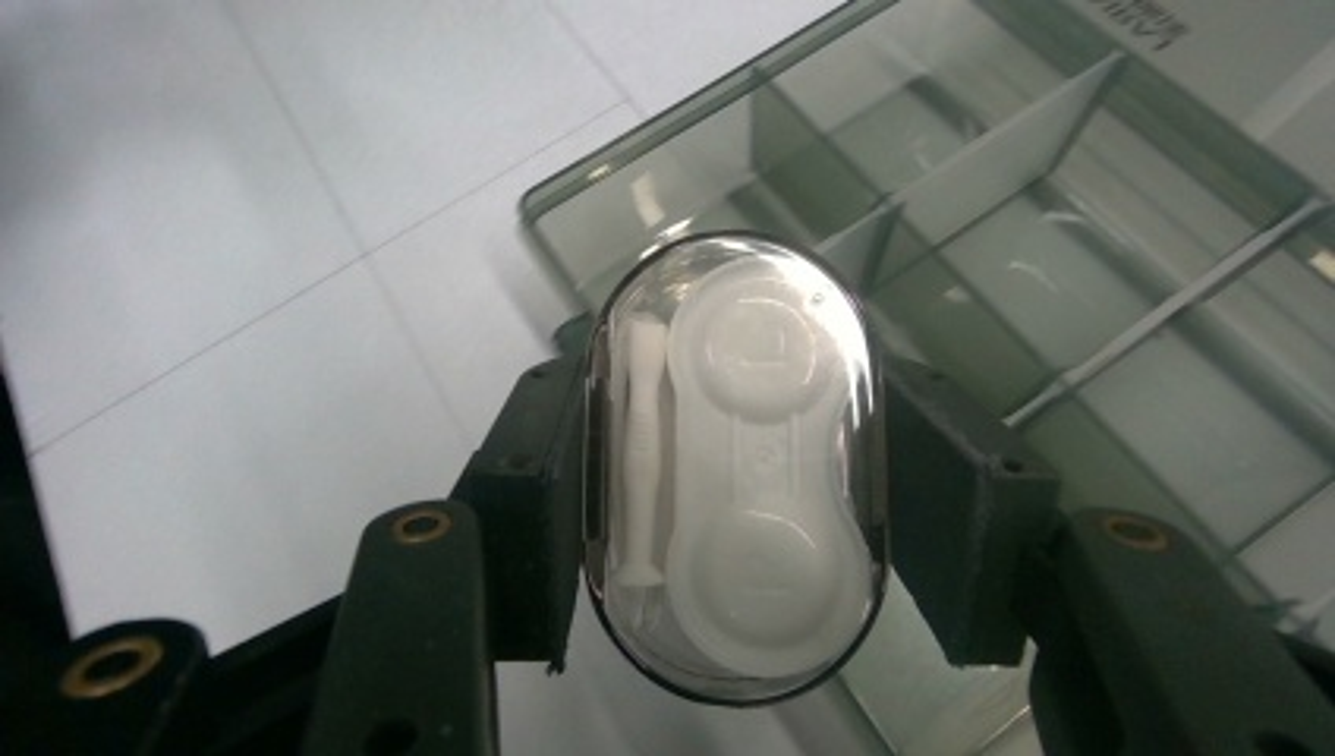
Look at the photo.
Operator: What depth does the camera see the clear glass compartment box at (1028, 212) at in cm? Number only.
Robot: 17.6
